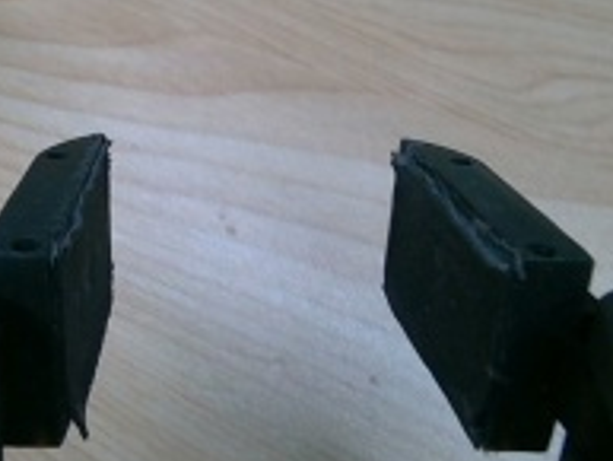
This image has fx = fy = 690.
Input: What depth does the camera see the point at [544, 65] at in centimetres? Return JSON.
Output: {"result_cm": 19.3}
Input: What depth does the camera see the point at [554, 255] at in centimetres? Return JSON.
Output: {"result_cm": 7.9}
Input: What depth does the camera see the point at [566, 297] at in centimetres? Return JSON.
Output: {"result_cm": 8.0}
